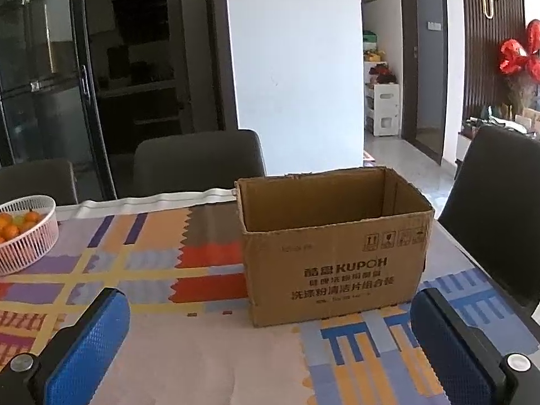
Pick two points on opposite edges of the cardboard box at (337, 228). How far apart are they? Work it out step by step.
Physical size ≈ 20.5 cm
Edges: (331, 171), (346, 314)
Size in pixels = √((346 - 331)² + (314 - 171)²) = 144 px
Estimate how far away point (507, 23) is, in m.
2.001
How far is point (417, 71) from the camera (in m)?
3.340
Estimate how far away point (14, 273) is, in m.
0.541
